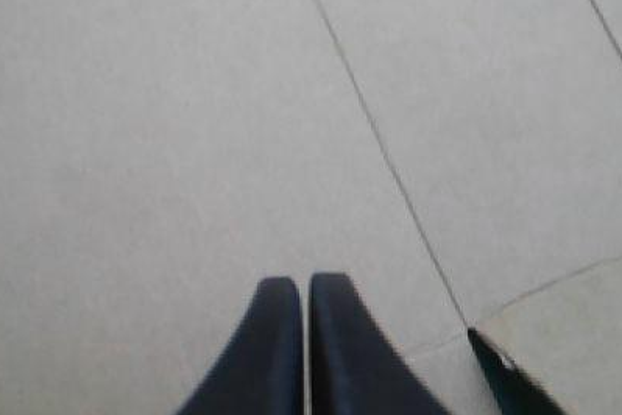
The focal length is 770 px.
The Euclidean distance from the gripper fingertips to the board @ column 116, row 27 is 0.147 metres.
